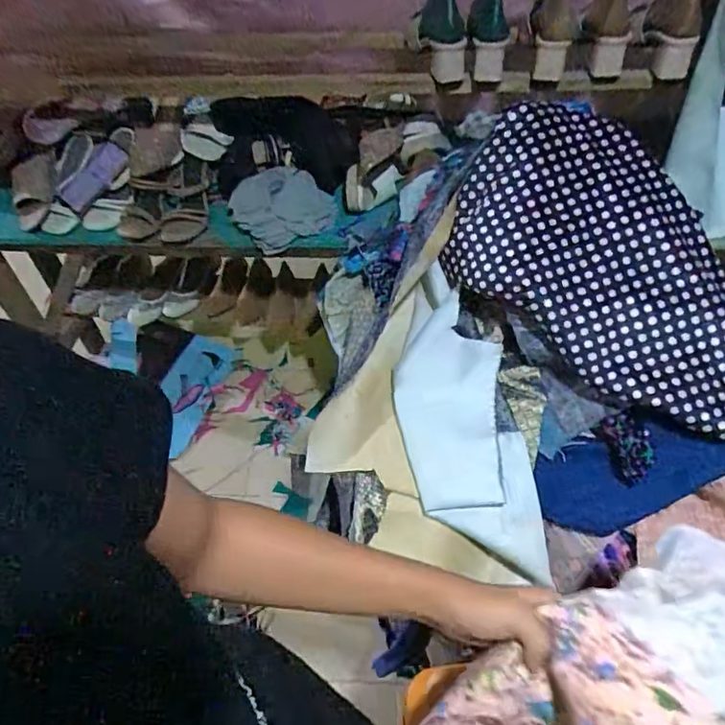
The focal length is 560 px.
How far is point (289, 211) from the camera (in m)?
1.078
